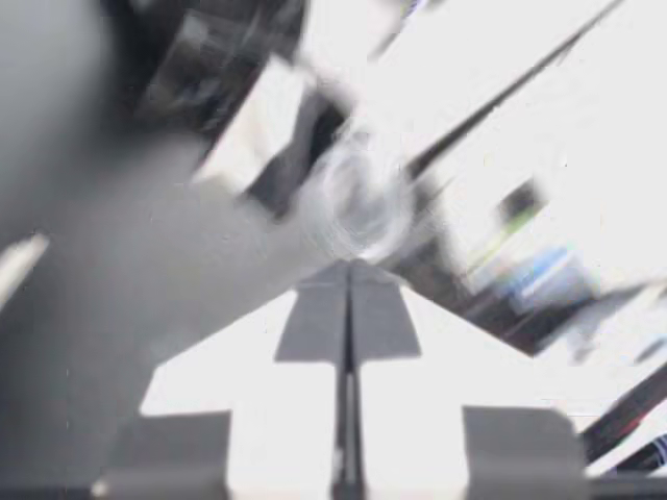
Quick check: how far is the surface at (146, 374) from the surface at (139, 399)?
Approximately 20 mm.
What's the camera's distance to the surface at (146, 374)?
Approximately 392 mm.
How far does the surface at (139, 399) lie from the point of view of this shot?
Approximately 376 mm.
